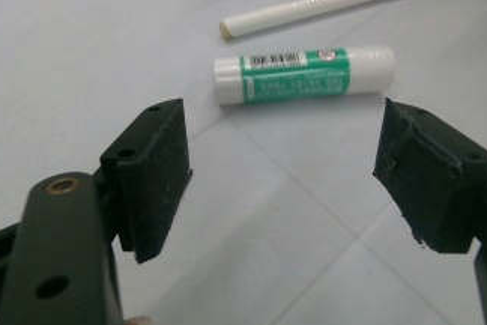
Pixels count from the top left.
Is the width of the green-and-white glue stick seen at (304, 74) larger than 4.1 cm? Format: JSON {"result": false}
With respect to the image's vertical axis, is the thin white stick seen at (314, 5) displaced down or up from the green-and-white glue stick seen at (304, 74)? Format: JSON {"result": "up"}
